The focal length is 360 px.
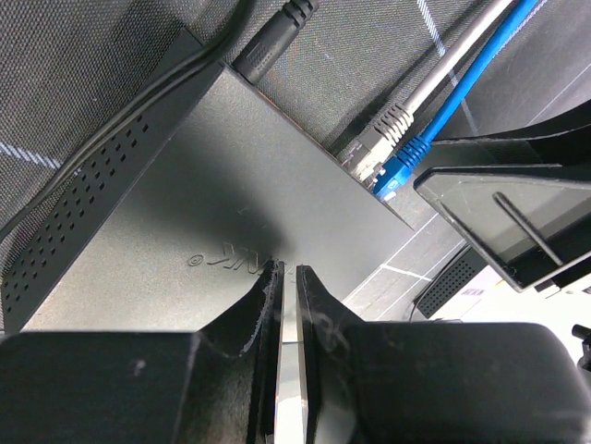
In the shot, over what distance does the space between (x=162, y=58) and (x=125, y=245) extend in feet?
0.164

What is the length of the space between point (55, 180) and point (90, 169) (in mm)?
11

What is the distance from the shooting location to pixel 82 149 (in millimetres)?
96

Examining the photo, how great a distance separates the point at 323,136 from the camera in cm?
14.8

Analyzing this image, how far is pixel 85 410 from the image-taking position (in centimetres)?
2.9

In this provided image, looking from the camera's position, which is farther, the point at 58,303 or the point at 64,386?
the point at 58,303

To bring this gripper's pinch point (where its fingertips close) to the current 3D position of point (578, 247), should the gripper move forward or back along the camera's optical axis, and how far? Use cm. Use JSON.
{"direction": "forward", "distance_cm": 2.0}

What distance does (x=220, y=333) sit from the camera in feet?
0.250

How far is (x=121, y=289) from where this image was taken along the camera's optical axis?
10.8 centimetres

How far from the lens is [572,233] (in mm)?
173

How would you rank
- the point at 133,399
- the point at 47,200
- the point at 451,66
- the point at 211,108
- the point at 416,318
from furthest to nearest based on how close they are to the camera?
the point at 416,318, the point at 451,66, the point at 47,200, the point at 211,108, the point at 133,399

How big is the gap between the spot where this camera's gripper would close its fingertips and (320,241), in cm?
1.8

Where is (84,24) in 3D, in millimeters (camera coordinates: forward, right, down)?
(80, -47, -45)

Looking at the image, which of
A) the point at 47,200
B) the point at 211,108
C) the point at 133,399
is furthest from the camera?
the point at 47,200

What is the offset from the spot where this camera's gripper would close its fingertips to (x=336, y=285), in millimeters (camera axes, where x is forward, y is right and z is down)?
(48, 25, 15)

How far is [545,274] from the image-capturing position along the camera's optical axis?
0.577ft

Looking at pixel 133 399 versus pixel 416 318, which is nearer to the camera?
pixel 133 399

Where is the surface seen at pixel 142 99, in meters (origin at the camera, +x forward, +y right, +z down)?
(0.089, -0.038, -0.031)

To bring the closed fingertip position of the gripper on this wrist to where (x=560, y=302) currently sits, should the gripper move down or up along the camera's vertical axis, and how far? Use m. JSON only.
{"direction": "down", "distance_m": 0.140}

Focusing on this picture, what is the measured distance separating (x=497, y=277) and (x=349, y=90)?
1.438 feet

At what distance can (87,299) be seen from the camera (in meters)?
0.103

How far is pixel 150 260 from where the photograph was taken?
0.106m

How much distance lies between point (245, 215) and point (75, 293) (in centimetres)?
5.2

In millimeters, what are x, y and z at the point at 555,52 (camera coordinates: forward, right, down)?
(199, 144, -95)

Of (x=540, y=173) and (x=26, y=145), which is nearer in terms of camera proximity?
(x=26, y=145)

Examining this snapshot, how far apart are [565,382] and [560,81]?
0.879 ft

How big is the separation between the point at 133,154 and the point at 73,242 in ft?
0.095
